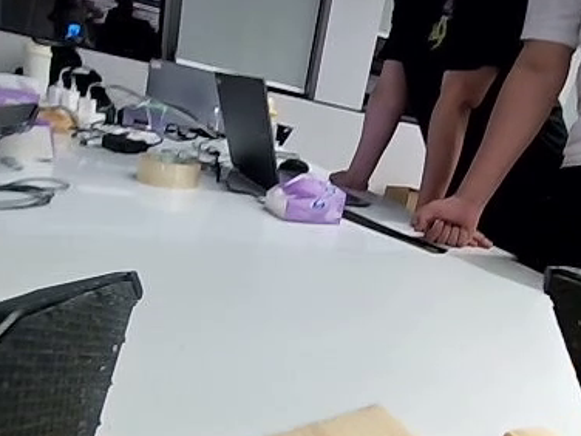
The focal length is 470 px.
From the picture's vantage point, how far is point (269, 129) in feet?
3.198

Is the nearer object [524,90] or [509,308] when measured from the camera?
[509,308]

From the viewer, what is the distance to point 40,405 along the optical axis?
0.068 m

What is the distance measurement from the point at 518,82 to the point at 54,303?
94.4cm

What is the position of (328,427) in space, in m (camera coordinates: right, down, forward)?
(0.023, 0.126, 0.273)

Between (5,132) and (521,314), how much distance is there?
0.806 metres

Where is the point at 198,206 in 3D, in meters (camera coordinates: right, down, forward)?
(-0.155, -0.018, 0.815)

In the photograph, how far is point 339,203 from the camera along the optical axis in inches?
33.86

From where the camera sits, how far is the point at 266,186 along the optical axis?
3.451 ft

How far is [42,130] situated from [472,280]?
787 millimetres

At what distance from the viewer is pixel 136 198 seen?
2.569 ft

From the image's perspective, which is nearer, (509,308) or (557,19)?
(509,308)

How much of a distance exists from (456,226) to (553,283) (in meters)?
0.831

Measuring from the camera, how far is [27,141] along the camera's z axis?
882 mm

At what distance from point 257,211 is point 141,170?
239mm

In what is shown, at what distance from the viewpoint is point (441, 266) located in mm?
741

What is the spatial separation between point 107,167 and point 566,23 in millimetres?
892

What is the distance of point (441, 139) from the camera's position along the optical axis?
101.1 centimetres

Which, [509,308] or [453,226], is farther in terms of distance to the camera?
[453,226]

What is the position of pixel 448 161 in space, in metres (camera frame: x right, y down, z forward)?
(0.348, -0.123, 1.015)

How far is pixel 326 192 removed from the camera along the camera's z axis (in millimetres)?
852
